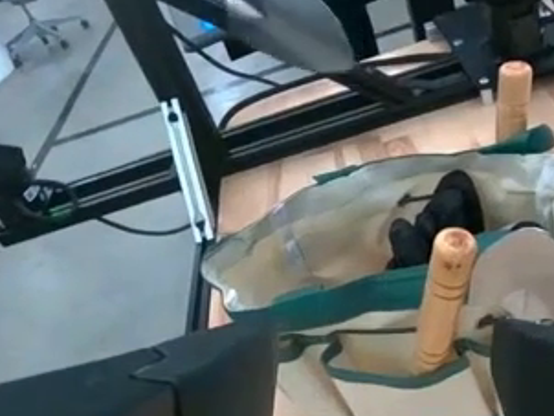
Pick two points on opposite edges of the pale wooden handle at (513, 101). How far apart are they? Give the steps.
Physical span ~ 4.0 cm
Edge pixels: (512, 137), (516, 62)
Span in pixels = sqrt((516 - 512)**2 + (137 - 62)**2) = 75 px
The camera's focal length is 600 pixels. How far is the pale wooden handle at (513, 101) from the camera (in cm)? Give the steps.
Distance = focal length * physical span / span in pixels = 600 * 4.0 / 75 = 32.0 cm
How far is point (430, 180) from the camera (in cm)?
34.6
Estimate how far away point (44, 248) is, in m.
2.38
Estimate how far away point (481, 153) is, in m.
0.34
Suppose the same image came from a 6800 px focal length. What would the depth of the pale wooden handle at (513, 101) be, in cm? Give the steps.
Distance = focal length * physical span / span in pixels = 6800 * 4.0 / 75 = 362.7 cm
